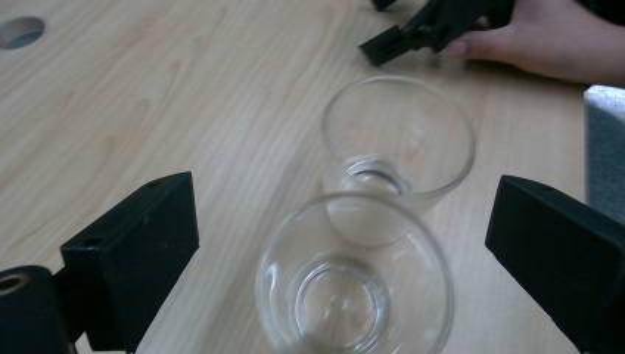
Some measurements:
Query: Distance of pixel (292, 223) relative to pixel (481, 151), in cm? A rough figure will do.
Result: ~16 cm.
Query: Estimate the true distance between pixel (500, 52) and pixel (162, 43). In cm, please. A rough figure will do.
Result: ~30 cm.
Query: In this picture, how far from the camera is pixel (208, 74), in cm? A rough figure will do.
Result: ~29 cm.
Query: How distant is pixel (208, 74) from pixel (484, 251), in cm? A rough figure will do.
Result: ~26 cm.
Query: depth of pixel (500, 52)
In cm, please. A rough figure will do.
Result: ~26 cm.
